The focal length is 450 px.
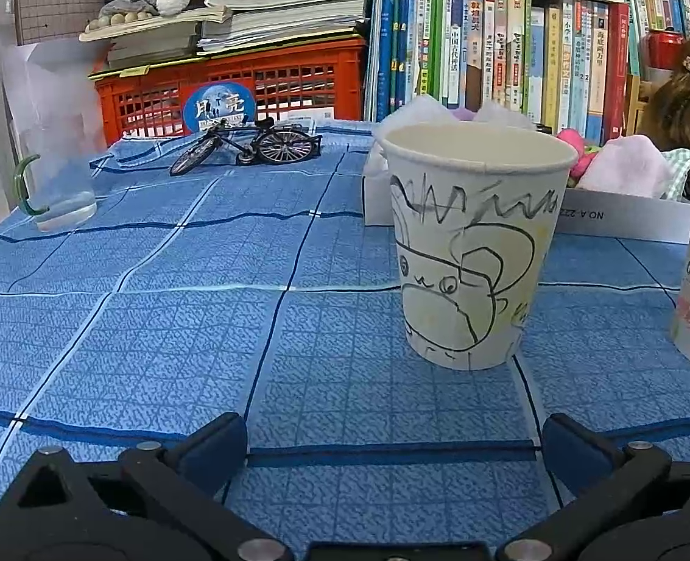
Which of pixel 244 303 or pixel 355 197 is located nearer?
pixel 244 303

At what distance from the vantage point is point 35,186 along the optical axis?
1.136 ft

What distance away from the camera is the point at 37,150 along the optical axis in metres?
0.344

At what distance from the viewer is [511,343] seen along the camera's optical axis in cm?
18.0

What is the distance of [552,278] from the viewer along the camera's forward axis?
24.0cm

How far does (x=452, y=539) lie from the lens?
0.375 ft

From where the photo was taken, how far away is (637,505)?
0.063 meters

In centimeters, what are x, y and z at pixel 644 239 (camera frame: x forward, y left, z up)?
(28.4, -21.9, 3.4)

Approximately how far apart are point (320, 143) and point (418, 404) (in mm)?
439

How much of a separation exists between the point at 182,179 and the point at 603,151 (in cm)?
40.0

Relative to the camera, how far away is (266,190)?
389 mm

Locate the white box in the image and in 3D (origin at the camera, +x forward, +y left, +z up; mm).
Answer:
(608, 218), at (282, -184, 47)

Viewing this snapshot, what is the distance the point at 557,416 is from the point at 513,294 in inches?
2.20

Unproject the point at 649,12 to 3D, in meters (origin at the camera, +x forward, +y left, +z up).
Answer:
(0.485, -0.441, 0.422)

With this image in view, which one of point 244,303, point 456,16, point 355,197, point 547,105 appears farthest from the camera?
point 547,105

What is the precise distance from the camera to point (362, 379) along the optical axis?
0.179 meters

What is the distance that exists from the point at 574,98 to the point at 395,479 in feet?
2.014

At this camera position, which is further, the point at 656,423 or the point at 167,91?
the point at 167,91
